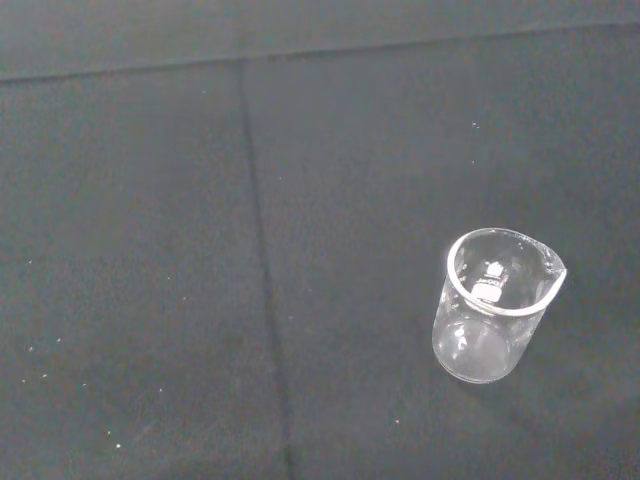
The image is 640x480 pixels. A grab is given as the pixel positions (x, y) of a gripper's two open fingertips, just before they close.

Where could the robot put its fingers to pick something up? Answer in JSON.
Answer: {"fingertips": [[423, 272], [566, 328]]}

